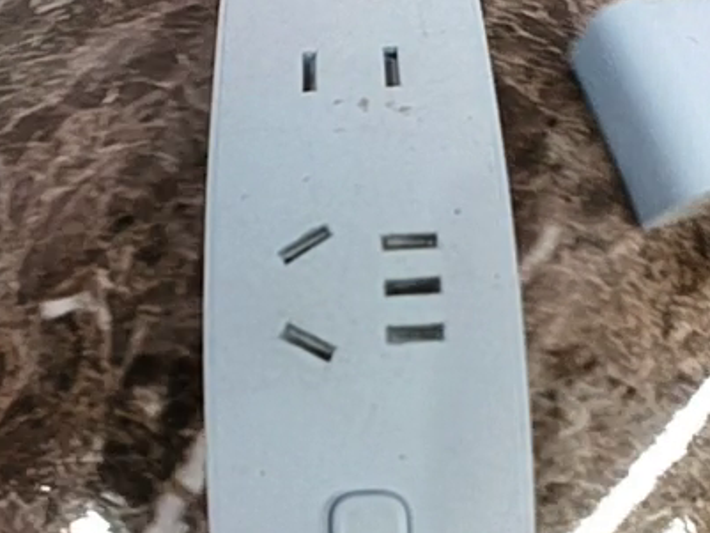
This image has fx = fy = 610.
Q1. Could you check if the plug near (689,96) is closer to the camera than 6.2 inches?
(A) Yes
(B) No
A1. (A)

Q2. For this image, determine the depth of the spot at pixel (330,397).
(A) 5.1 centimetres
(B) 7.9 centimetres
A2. (B)

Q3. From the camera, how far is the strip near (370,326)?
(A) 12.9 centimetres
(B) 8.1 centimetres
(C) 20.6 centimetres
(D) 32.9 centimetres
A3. (B)

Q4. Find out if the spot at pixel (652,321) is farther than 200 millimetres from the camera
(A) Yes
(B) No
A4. (B)

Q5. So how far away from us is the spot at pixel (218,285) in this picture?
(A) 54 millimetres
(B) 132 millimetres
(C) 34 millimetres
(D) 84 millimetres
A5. (D)

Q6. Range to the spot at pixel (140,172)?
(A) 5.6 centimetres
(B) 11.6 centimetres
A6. (B)

